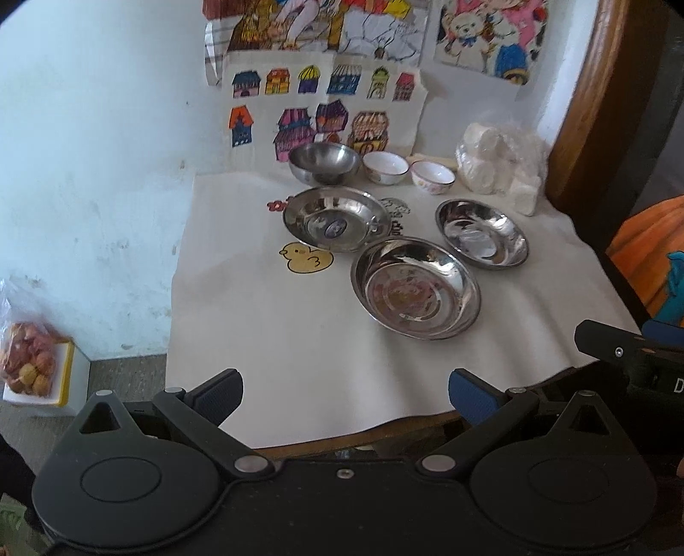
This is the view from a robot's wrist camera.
[INFO] distance between the white cloth at (265, 334) and the steel bowl at (324, 163): 35.4 cm
[INFO] the box at (75, 379) depth estimate: 78.0 cm
[INFO] the steel bowl at (324, 163) range from camera: 55.5 cm
